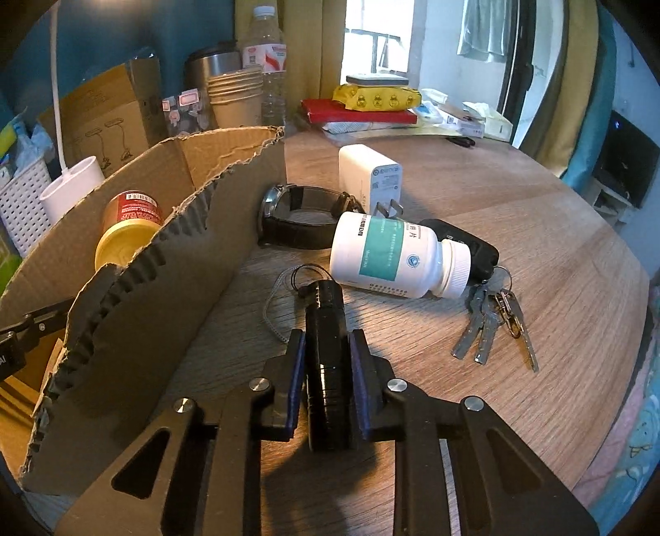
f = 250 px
distance from the black flashlight seen at (325,349) to the pill bottle seen at (395,252) (mm)	58
distance from the spot at (227,72) to the spot at (195,172) (mm)	195
distance from the spot at (464,95) to the counter seen at (515,231) (mm)	2379
distance from the table seen at (536,248) to the spot at (447,161) (mm)	175
distance from the spot at (121,270) to the spot at (427,64) (mm)	2472
sensor-to-table seen at (536,248) distance (mm)	184
farther from lens, the spot at (427,64) or the black flashlight seen at (325,349)	spot at (427,64)
